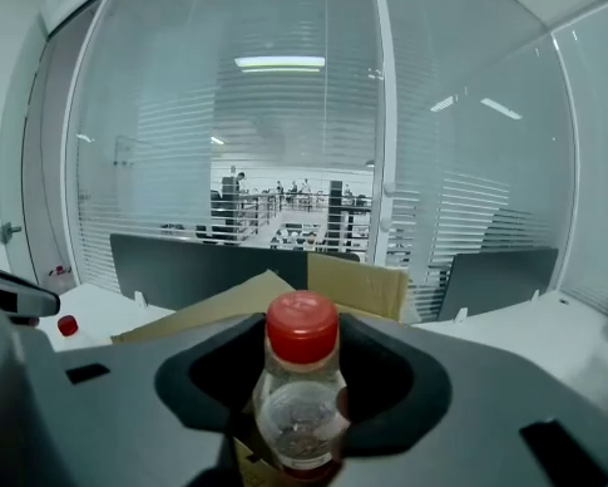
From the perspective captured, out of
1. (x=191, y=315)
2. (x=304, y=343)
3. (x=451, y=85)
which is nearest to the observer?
(x=304, y=343)

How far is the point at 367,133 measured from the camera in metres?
0.44

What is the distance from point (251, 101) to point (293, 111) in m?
0.13

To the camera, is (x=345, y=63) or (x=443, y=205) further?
(x=443, y=205)

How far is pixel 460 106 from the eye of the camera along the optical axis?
0.40 metres

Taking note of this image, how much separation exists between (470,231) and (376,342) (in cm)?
68.7

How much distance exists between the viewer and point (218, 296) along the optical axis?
286 mm

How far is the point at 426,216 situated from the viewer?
497mm

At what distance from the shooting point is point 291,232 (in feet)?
1.79

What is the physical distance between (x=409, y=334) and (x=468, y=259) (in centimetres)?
63.1

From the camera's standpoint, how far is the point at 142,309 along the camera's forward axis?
51.3cm

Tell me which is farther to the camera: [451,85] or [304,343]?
[451,85]

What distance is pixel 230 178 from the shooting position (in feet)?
1.65

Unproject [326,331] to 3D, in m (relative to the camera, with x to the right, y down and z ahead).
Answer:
(0.012, 0.048, 0.098)

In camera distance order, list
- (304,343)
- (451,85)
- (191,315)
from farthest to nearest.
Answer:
(451,85), (191,315), (304,343)

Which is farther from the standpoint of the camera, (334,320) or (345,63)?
(345,63)

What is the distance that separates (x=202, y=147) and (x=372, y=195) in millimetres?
522

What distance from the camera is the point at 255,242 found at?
557mm

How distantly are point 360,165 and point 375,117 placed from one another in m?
0.14

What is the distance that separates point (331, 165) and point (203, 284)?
49.4cm

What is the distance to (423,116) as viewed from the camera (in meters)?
0.41

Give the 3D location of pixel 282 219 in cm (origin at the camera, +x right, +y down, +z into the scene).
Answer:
(-6.1, -7.0, 53.4)

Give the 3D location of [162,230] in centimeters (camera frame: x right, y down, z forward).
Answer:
(-48.0, -3.4, 54.9)
